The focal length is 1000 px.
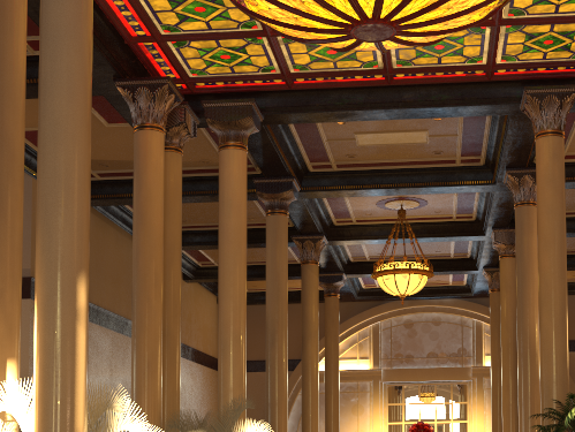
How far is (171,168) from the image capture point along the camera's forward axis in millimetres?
12955

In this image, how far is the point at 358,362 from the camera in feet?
92.4

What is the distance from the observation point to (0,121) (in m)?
8.11

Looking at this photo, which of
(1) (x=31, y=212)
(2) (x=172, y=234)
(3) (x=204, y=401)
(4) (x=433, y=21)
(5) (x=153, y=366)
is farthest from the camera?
(3) (x=204, y=401)

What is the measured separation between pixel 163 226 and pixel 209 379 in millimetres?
15704

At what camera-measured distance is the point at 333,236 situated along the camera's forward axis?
813 inches

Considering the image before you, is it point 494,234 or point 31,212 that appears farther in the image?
point 494,234

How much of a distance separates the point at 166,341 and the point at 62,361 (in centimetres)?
573

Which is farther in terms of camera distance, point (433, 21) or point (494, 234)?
point (494, 234)

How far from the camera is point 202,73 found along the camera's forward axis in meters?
12.8

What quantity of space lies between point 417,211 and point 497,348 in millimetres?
5347

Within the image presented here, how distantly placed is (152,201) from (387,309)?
55.8 ft

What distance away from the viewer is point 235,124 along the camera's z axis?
42.3 feet

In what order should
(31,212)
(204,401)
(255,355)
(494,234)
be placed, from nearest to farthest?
1. (31,212)
2. (494,234)
3. (204,401)
4. (255,355)

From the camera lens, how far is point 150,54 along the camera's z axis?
12.3m

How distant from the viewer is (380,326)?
28280mm

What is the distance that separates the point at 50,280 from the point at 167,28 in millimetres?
5341

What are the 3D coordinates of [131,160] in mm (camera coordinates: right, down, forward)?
(-2433, -821, 16425)

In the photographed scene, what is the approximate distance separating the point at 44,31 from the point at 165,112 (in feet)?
16.6

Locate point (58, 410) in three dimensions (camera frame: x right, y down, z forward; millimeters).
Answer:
(-1492, 1284, 6645)

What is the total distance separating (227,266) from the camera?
12.5m

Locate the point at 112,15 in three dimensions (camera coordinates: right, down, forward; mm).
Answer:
(-1838, -2050, 11238)

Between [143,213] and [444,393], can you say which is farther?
[444,393]
